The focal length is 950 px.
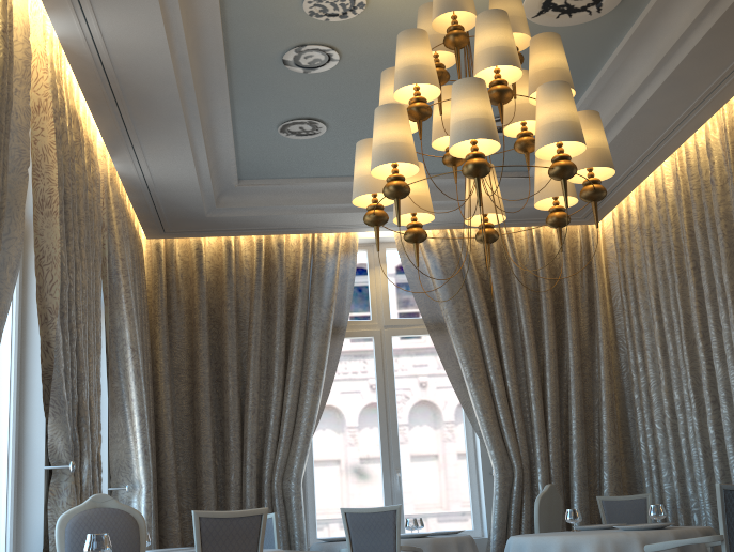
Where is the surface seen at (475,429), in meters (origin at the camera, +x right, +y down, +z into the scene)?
(1.15, 1.63, 10.09)

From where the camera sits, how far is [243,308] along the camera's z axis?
33.5ft

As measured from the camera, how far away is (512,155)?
9152mm

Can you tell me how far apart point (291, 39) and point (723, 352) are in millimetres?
4466

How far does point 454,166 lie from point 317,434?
37.2ft

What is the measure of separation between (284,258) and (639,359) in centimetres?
384

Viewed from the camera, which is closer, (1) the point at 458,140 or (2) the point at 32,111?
(1) the point at 458,140

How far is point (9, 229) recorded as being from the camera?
196 inches

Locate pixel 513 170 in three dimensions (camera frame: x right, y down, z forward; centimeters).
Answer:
(146, -105, 955)

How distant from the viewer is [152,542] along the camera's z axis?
8.16 metres

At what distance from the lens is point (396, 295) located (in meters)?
17.3

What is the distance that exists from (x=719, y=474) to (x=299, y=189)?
4.66m

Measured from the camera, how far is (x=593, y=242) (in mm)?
10594

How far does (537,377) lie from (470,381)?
732 millimetres

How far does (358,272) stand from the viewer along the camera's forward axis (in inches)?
684

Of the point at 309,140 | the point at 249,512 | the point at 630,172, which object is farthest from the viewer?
the point at 630,172

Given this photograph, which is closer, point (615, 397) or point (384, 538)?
point (384, 538)

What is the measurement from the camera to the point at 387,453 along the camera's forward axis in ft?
33.4

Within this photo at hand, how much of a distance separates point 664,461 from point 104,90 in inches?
245

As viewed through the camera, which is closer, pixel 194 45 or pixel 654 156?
pixel 194 45

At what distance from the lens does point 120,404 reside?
8335 millimetres

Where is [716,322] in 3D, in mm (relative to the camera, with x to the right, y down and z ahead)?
(2972, 397, 8187)

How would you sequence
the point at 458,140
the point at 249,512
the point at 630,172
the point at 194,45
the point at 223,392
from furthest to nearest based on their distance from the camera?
1. the point at 223,392
2. the point at 630,172
3. the point at 194,45
4. the point at 249,512
5. the point at 458,140
